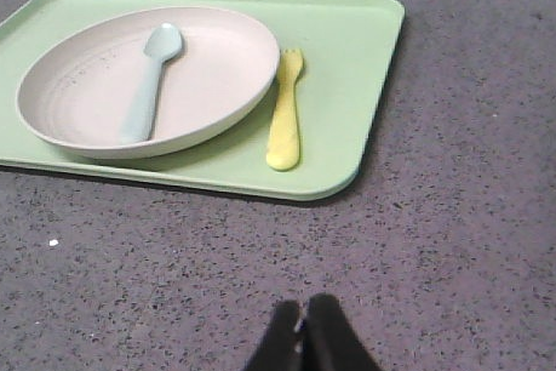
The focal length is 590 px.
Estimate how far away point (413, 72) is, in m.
0.469
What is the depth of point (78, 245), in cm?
36.1
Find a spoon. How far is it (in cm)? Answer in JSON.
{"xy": [165, 43], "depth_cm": 51.3}
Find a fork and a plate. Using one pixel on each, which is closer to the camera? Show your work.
Fork: pixel (284, 148), depth ~ 40.0 cm
Plate: pixel (76, 93), depth ~ 47.5 cm
Depths: 40.0 < 47.5
Closer: fork
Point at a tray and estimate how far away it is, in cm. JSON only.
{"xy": [345, 33], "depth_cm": 52.1}
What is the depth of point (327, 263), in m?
0.333
